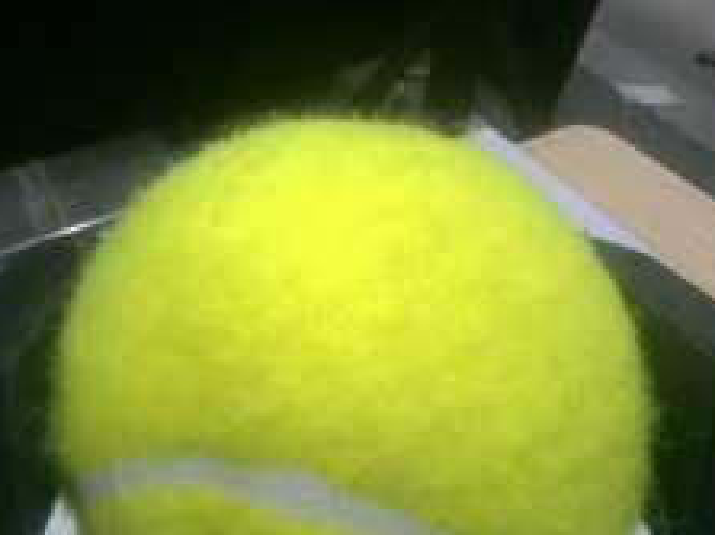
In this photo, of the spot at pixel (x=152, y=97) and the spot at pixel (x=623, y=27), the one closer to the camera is the spot at pixel (x=152, y=97).
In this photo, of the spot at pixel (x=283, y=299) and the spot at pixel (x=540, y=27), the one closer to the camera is the spot at pixel (x=283, y=299).
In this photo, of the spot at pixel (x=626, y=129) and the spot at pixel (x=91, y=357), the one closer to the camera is the spot at pixel (x=91, y=357).
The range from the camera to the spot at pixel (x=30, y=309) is sixty-two millimetres.
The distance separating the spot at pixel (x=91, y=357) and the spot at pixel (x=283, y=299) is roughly twenty millimetres.
